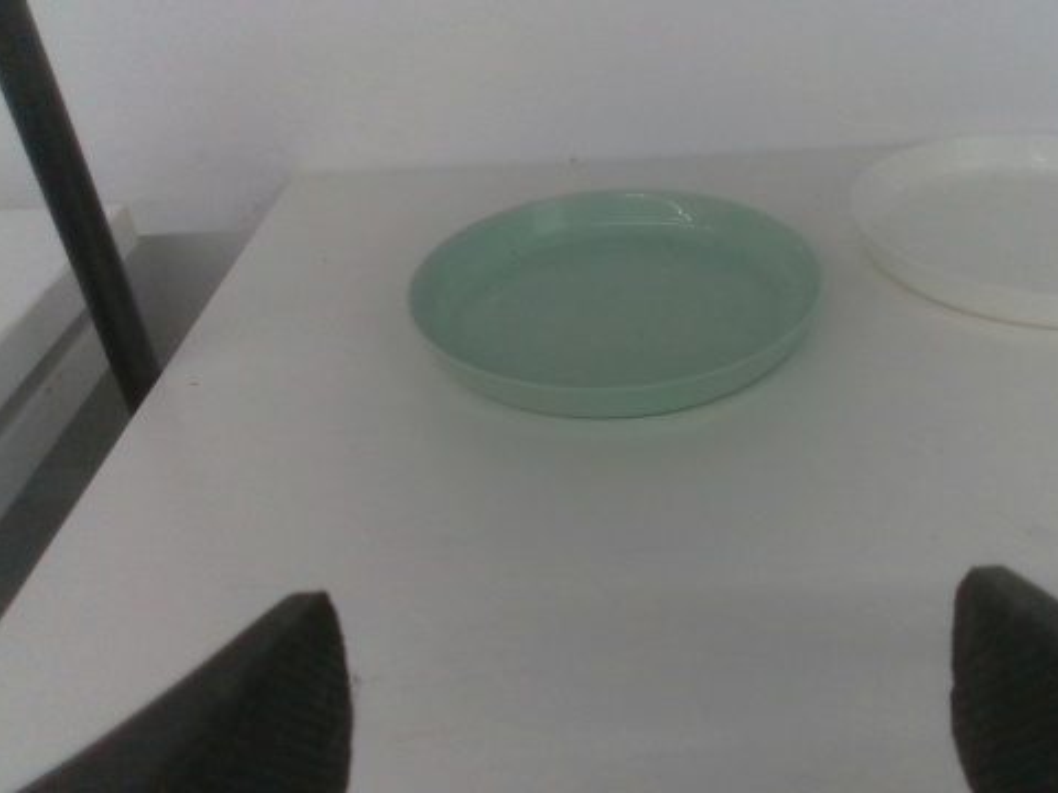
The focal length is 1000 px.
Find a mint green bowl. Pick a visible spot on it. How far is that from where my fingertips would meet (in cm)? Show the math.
Where the fingertips would meet: pixel (658, 656), depth ≈ 11.9 cm
Mint green bowl: pixel (613, 300), depth ≈ 47.7 cm
Forward = object depth − fingertip depth = 47.7 − 11.9 = 35.8 cm
Right of the fingertips ≈ -0.9 cm
Down from the fingertips ≈ -7.7 cm
Straight-line distance = √(forward² + right² + down²) = √(35.8² + (-0.9)² + (-7.7)²) = 36.6 cm
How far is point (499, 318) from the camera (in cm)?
46.8
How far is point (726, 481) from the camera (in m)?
0.363
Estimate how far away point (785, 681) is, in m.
0.285
